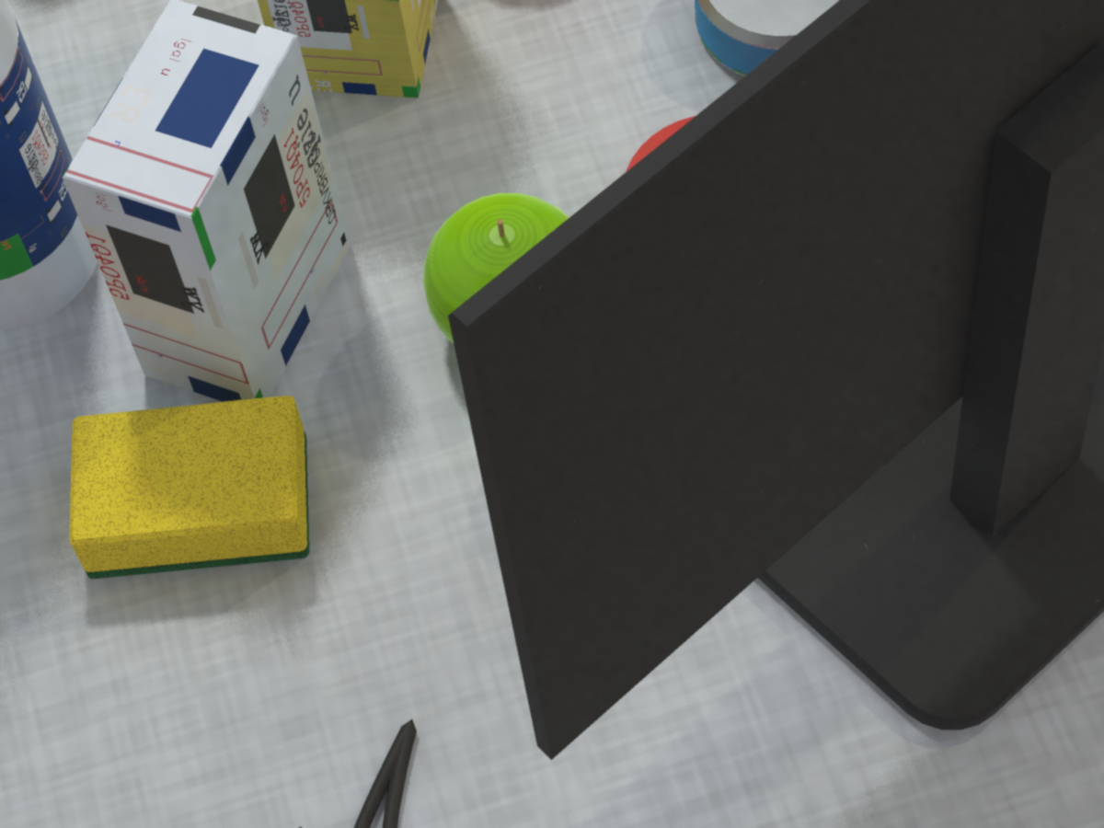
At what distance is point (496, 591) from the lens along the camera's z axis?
111.7 cm

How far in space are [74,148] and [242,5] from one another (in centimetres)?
11.4

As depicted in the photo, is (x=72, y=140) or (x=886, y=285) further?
(x=72, y=140)

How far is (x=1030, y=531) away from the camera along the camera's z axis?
1101 millimetres

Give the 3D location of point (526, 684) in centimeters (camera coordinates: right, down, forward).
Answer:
(-0.9, 9.7, 92.5)

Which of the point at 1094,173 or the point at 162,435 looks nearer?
the point at 1094,173

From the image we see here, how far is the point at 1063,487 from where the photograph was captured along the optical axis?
1111 mm

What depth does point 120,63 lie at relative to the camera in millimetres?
1278

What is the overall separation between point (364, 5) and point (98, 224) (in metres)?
0.19

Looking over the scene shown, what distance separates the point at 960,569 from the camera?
1095 mm

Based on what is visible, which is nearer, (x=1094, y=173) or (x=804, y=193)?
(x=804, y=193)

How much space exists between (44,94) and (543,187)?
239 millimetres

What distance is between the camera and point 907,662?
1.07 m

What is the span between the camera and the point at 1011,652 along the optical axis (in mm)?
1074

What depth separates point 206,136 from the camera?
3.450 feet

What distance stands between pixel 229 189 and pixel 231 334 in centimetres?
7.8

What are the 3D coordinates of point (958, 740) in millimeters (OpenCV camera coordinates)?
(169, 135, 1067)
